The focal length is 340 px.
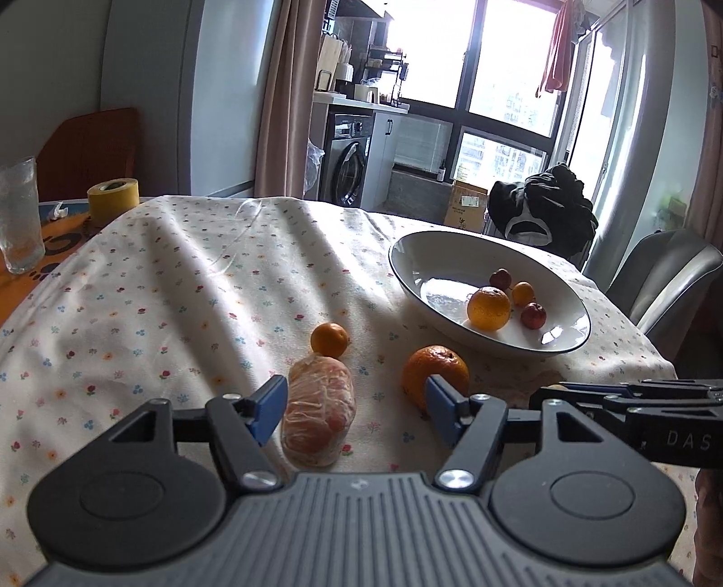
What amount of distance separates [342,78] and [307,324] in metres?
2.067

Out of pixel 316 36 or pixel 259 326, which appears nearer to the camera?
pixel 259 326

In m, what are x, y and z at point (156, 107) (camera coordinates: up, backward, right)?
(0.567, -0.727, -0.587)

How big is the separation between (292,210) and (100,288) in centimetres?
27.7

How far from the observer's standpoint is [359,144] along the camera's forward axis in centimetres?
183.0

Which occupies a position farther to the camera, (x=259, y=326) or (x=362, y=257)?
(x=362, y=257)

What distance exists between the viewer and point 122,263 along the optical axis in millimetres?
277

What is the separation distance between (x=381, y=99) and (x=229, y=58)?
174.0 cm

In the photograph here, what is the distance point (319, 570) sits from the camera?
0.120 ft

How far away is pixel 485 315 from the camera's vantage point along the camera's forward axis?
265mm

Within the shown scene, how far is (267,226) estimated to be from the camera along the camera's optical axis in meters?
0.404

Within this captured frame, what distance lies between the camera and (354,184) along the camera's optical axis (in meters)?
1.988

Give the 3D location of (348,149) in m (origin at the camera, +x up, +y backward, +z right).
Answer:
(0.828, -1.697, -0.050)

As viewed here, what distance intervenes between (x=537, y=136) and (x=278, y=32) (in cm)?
216.4

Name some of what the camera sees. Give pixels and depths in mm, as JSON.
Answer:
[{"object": "peeled citrus segment", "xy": [318, 409], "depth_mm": 148}]

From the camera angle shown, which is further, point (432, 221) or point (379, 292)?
point (432, 221)

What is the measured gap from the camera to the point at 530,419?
8.6 cm

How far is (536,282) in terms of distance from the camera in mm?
337
